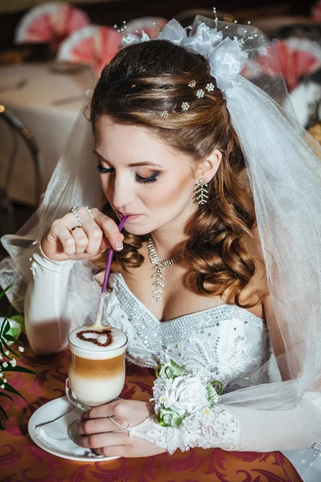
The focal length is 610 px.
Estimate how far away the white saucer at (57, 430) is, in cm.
144.1
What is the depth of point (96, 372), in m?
1.354
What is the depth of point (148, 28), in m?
5.740
